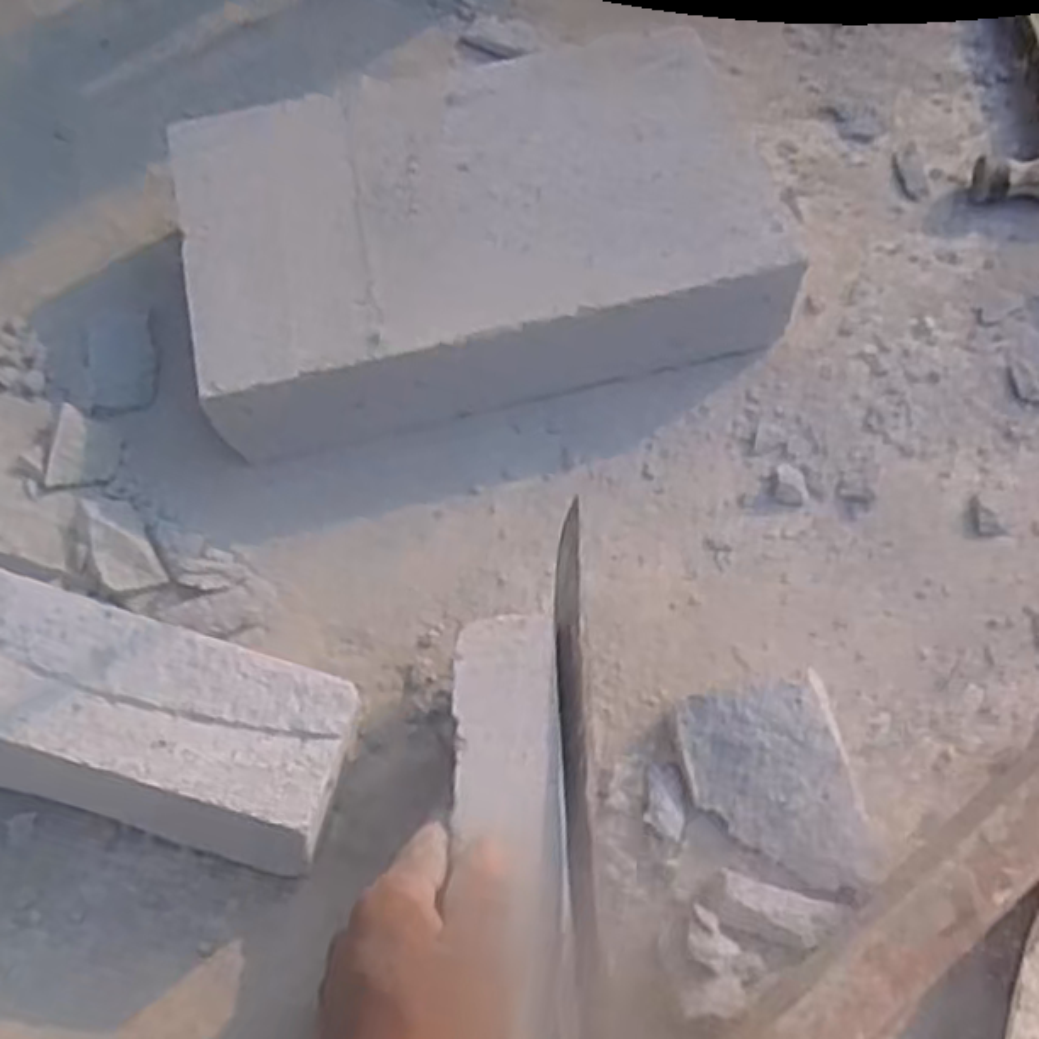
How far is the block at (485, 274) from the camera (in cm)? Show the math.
Edges: (187, 310), (771, 177)
Physical size ~ 35.2 cm
Size in the image = sqrt((771 - 187)**2 + (310 - 177)**2) = 599 px
Focal length ~ 1100 px
Distance from the camera = focal length * physical size / size in the image = 1100 * 35.2 / 599 = 64.6 cm
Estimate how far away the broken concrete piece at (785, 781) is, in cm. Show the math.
Edges: (757, 683), (823, 891)
Physical size ~ 10.3 cm
Size in the image = sqrt((823 - 757)**2 + (891 - 683)**2) = 218 px
Distance from the camera = focal length * physical size / size in the image = 1100 * 10.3 / 218 = 52.0 cm
